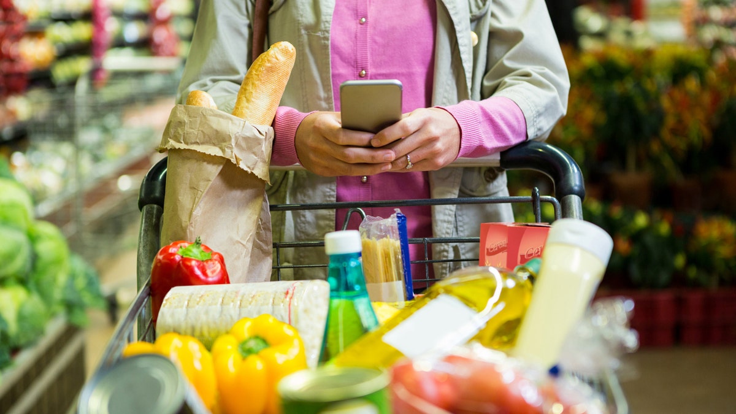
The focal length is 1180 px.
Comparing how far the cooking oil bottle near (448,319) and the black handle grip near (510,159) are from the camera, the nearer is the cooking oil bottle.
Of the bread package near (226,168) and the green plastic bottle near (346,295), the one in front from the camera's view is the green plastic bottle.
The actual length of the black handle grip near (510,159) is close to 496mm.
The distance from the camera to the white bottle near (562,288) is 977mm.
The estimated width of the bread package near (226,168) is 121mm.
